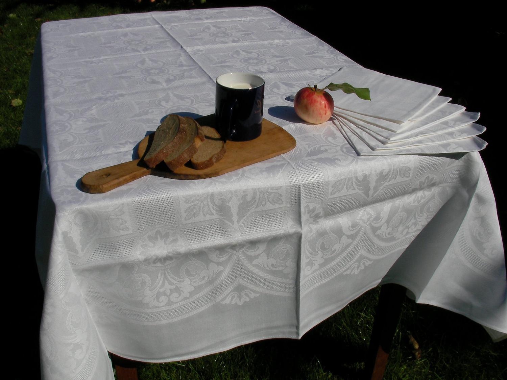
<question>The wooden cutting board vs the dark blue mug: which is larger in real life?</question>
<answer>the wooden cutting board</answer>
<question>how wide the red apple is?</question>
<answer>6.8 cm</answer>
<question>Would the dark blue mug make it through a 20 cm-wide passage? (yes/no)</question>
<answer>yes</answer>
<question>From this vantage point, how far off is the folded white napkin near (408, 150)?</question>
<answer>110.6 cm</answer>
